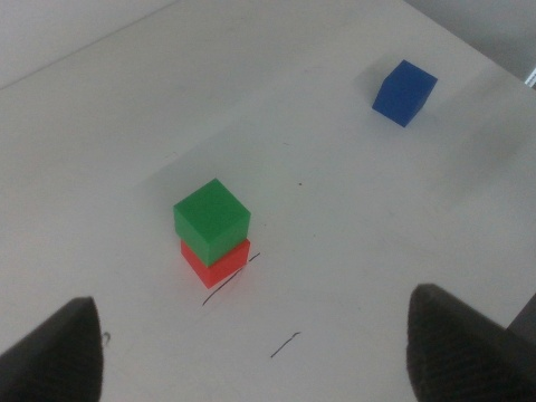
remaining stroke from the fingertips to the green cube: 11.4 inches
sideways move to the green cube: left by 1.1 inches
